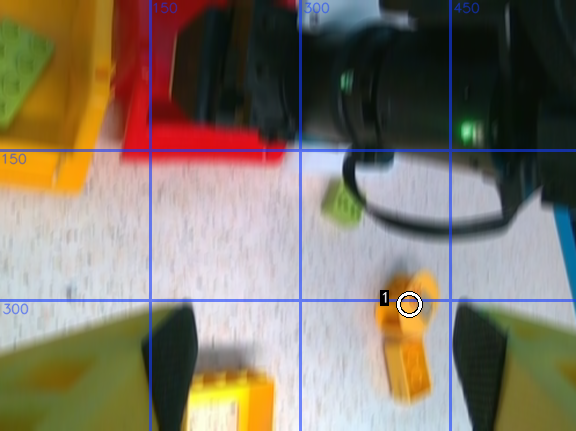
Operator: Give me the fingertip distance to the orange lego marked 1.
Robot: 33.3 cm.
